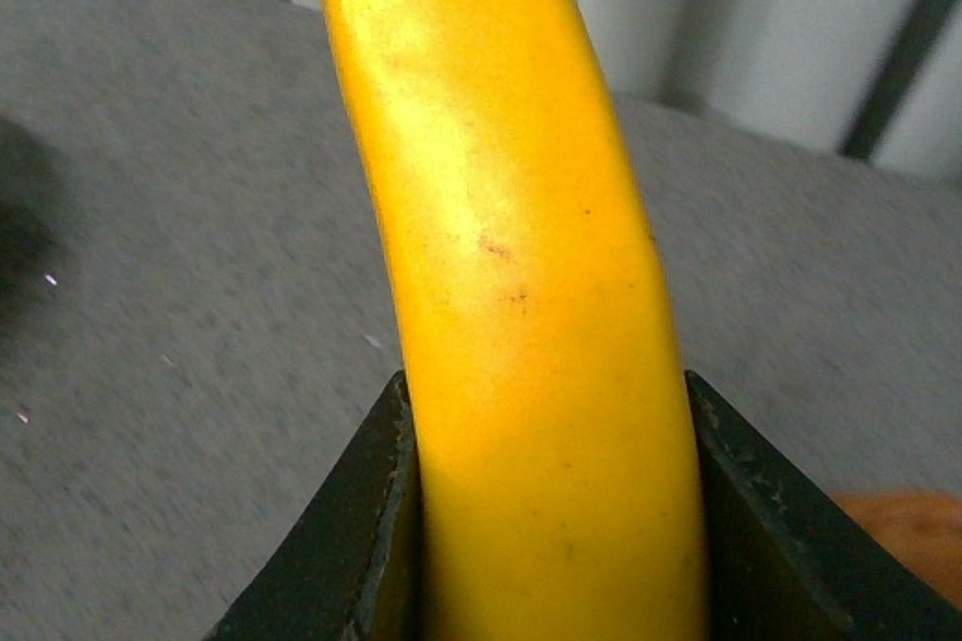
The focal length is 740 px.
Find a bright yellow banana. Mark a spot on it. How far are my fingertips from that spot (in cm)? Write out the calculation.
Where the fingertips would meet: pixel (518, 388), depth: about 10.0 cm
Bright yellow banana: pixel (497, 252), depth: about 7.7 cm
Forward = object depth - fingertip depth = 7.7 - 10.0 = -2.3 cm
Right of the fingertips: about -0.4 cm
Down from the fingertips: about -1.9 cm
Total distance = sqrt(forward^2 + right^2 + down^2) = sqrt((-2.3)^2 + (-0.4)^2 + (-1.9)^2) = 3.0 cm
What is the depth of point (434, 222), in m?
0.080
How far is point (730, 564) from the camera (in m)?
0.072
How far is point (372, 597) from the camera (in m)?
0.062
